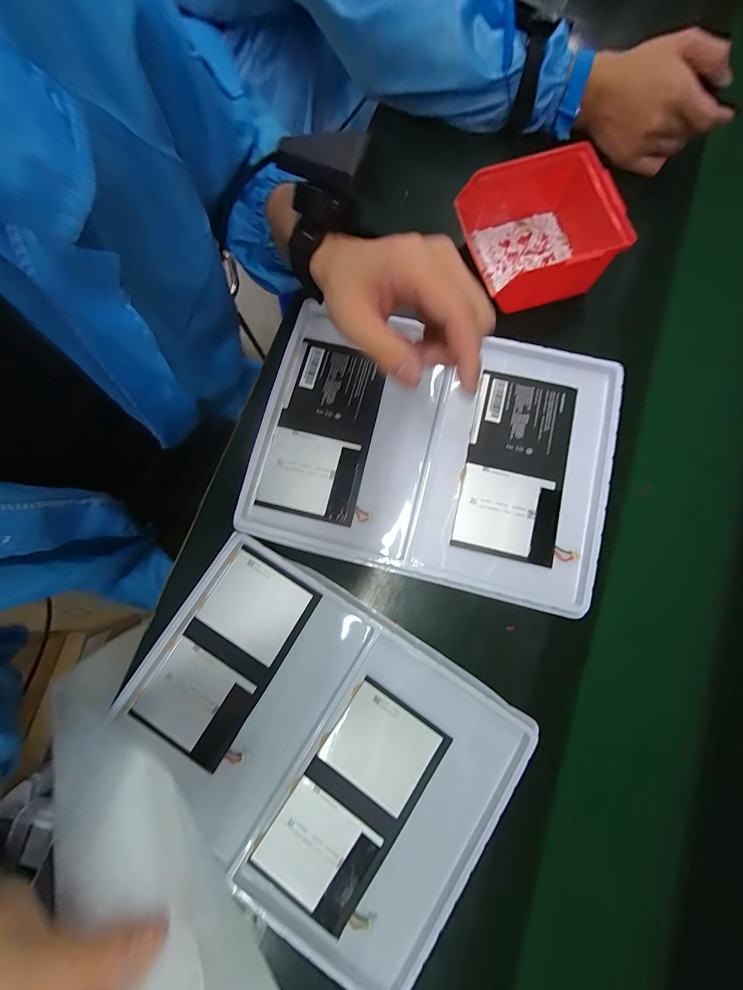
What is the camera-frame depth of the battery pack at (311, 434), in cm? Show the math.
Opposite edges: (342, 345), (301, 515)
Real size across the line of sight ≈ 16.6 cm
Size in pixels = √((342 - 301)² + (515 - 345)²) = 175 px
Focal length ≈ 340 px
Depth = focal length · real size / size in pixels = 340 · 16.6 / 175 = 32.3 cm
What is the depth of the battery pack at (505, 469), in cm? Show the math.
Opposite edges: (531, 379), (500, 556)
Real size across the line of sight ≈ 16.7 cm
Size in pixels = √((531 - 500)² + (556 - 379)²) = 180 px
Depth = focal length · real size / size in pixels = 340 · 16.7 / 180 = 31.5 cm
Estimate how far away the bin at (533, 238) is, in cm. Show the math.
Opposite edges: (469, 255), (625, 204)
Real size across the line of sight ≈ 16.7 cm
Size in pixels = √((625 - 469)² + (255 - 204)²) = 164 px
Depth = focal length · real size / size in pixels = 340 · 16.7 / 164 = 34.6 cm
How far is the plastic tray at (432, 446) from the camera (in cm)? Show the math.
Opposite edges: (266, 410), (609, 494)
Real size across the line of sight ≈ 33.8 cm
Size in pixels = √((609 - 266)² + (494 - 410)²) = 353 px
Depth = focal length · real size / size in pixels = 340 · 33.8 / 353 = 32.6 cm
